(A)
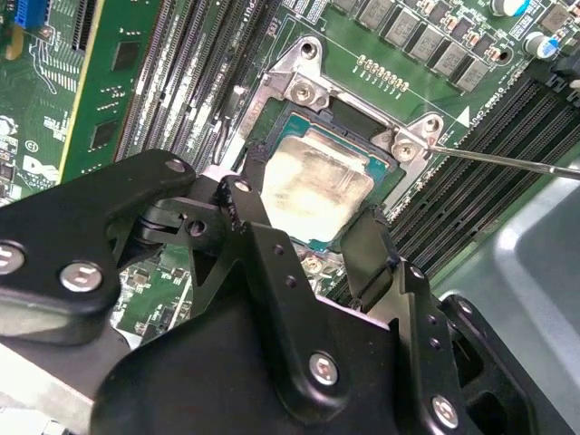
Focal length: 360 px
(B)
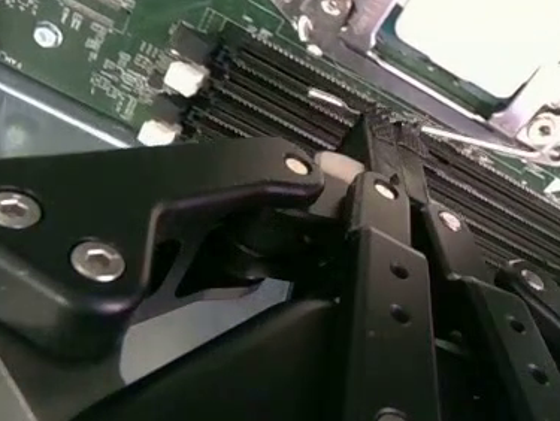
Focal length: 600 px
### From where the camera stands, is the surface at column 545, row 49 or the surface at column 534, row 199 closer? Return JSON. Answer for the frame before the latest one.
{"value": "surface at column 545, row 49"}

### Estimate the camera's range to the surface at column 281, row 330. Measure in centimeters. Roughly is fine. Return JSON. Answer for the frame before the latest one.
{"value_cm": 7}

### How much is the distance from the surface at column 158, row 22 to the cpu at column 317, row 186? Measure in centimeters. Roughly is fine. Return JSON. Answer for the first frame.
{"value_cm": 8}

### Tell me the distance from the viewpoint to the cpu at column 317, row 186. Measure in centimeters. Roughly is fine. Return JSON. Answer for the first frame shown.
{"value_cm": 15}

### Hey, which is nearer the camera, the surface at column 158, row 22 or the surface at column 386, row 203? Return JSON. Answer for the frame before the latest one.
{"value": "surface at column 158, row 22"}

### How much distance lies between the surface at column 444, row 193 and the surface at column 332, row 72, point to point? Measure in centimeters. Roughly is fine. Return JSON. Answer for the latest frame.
{"value_cm": 5}

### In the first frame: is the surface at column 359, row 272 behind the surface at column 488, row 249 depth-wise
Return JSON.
{"value": false}

